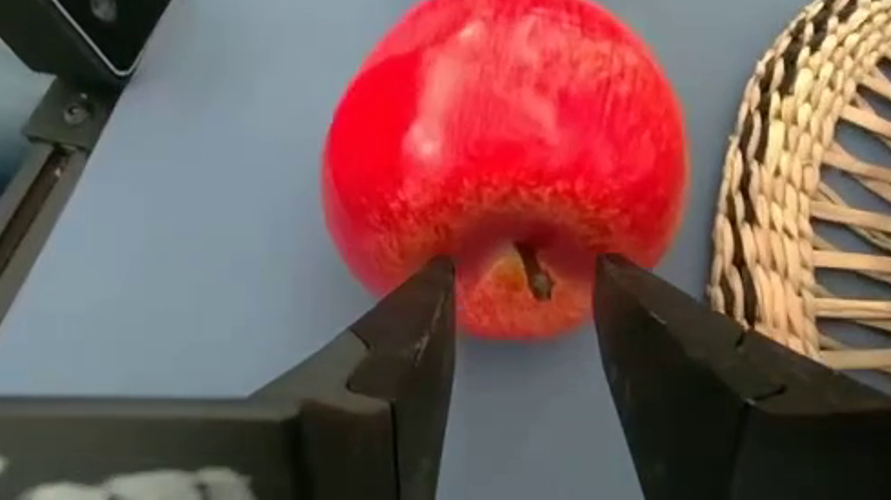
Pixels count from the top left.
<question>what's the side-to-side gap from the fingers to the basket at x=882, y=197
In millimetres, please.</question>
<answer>Right by 122 millimetres</answer>
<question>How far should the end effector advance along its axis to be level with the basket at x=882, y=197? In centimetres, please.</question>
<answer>7.6 centimetres</answer>
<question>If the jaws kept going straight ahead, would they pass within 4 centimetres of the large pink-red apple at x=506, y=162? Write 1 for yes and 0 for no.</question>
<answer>1</answer>
